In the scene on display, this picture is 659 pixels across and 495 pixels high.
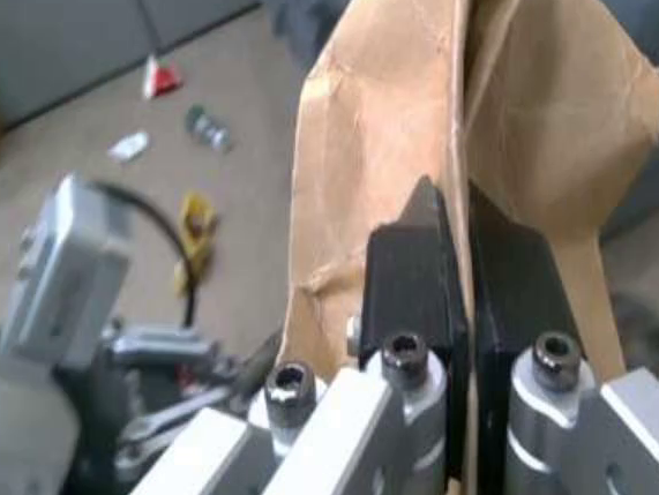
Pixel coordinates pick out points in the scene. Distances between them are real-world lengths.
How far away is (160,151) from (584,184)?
4.649 feet

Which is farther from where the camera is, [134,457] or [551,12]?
[134,457]

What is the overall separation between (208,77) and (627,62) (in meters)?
1.63

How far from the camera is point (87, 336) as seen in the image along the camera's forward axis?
0.28 meters

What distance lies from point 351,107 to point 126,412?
0.19 metres

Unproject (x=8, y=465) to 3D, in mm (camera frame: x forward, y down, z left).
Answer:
(275, 74, 143)

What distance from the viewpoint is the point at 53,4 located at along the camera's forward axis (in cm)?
182.7

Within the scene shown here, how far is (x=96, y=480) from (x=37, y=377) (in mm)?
46

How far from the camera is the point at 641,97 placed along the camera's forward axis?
5.85 inches

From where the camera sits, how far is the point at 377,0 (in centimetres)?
15.7

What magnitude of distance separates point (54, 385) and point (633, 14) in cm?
61.3

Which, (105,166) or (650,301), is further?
(105,166)

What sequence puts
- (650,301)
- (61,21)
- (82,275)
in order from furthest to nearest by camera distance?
(61,21), (650,301), (82,275)

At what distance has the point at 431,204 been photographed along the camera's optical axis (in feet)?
0.41

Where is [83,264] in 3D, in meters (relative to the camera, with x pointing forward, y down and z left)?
(0.266, 0.006, 0.109)

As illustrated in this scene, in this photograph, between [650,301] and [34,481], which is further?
[650,301]

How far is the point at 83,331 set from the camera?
283mm

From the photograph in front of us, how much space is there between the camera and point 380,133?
0.16m

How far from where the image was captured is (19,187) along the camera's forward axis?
1.63m

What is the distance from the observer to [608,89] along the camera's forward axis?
14.9cm

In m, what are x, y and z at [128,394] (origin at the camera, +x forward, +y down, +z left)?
(0.306, 0.056, 0.102)

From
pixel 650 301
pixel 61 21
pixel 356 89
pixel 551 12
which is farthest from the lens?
pixel 61 21

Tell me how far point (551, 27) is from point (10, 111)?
83.38 inches
